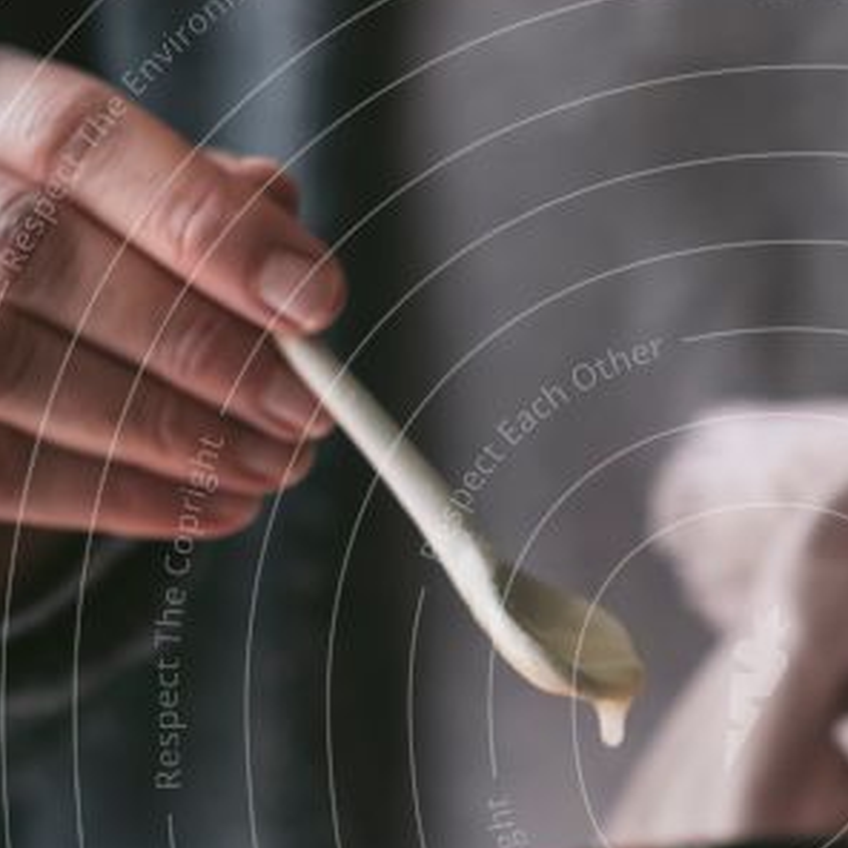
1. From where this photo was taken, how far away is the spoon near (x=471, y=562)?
Approximately 69.7cm.
